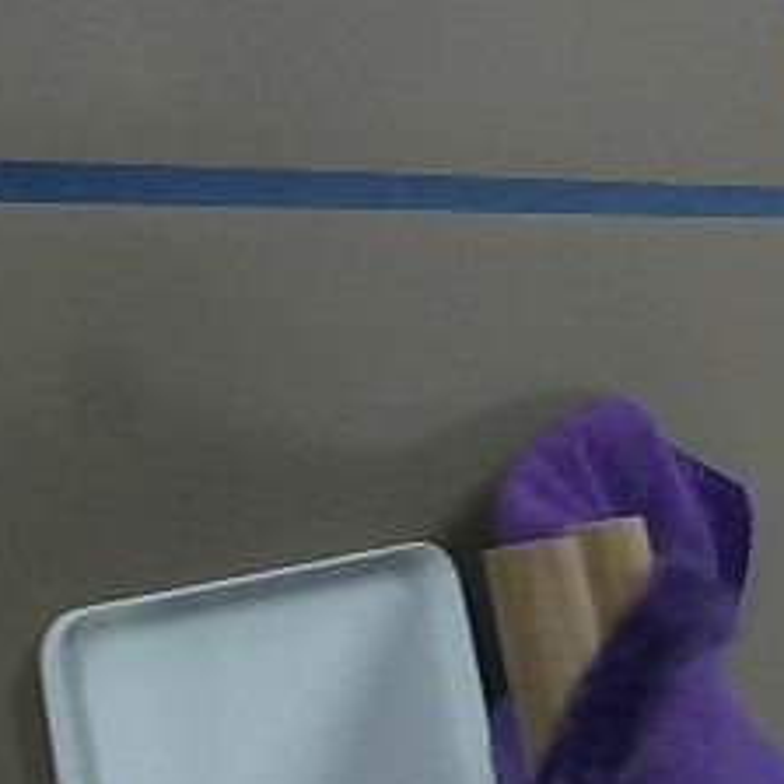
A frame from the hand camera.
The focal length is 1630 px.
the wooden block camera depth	0.380 meters
